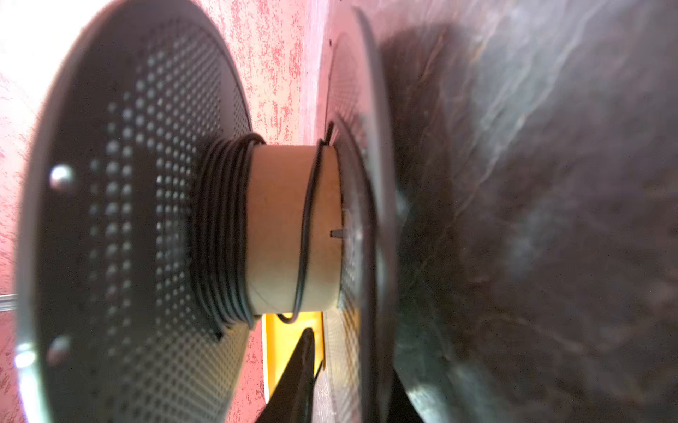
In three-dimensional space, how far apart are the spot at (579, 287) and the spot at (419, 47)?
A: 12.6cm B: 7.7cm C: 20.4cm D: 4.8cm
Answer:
B: 7.7cm
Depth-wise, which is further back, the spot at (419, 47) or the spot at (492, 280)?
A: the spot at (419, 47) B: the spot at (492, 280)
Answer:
A: the spot at (419, 47)
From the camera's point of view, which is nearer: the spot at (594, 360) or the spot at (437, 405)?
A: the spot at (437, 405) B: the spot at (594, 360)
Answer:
B: the spot at (594, 360)
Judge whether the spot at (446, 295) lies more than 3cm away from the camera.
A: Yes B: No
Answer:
A: Yes
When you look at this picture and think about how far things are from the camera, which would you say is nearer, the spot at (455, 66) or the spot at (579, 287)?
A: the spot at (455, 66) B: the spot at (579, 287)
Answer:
B: the spot at (579, 287)
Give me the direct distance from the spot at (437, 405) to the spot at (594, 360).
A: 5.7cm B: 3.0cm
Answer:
A: 5.7cm
